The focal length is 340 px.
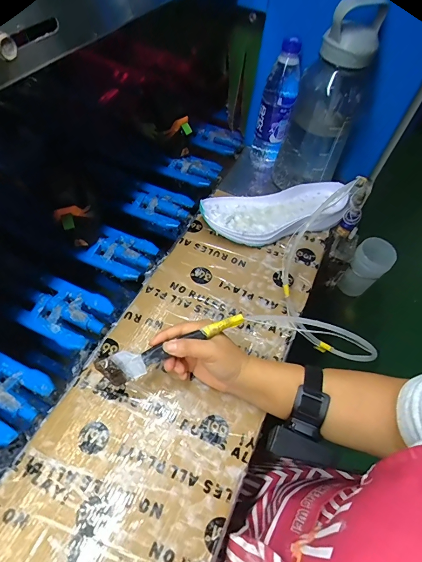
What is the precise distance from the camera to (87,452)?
381 mm

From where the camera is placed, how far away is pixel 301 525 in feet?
1.200

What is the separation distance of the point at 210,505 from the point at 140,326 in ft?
0.763

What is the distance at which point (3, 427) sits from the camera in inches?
16.54

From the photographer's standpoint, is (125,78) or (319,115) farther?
(125,78)

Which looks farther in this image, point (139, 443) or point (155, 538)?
point (139, 443)

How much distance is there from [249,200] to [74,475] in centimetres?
49.6

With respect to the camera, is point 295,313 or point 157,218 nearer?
point 295,313

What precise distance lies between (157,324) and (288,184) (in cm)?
39.5

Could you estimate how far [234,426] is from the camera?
41.3 centimetres

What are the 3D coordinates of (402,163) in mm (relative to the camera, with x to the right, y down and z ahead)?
(402, -248, 710)

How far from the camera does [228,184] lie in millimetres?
692

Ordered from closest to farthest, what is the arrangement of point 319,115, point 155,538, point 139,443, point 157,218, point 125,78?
point 155,538 → point 139,443 → point 319,115 → point 157,218 → point 125,78

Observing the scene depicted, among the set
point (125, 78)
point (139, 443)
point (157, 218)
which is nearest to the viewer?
point (139, 443)

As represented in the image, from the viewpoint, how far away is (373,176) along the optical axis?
0.790 m

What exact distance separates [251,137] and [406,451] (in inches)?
25.24

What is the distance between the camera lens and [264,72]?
2.008 feet

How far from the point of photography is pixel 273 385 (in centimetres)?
39.6

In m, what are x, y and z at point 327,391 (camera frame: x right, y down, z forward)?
(0.131, 0.125, 0.384)

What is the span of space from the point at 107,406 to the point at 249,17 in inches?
27.19

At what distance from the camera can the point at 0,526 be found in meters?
0.336

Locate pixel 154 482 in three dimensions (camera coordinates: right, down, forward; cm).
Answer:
(-6.2, 22.1, 37.1)

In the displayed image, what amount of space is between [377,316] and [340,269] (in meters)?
0.423
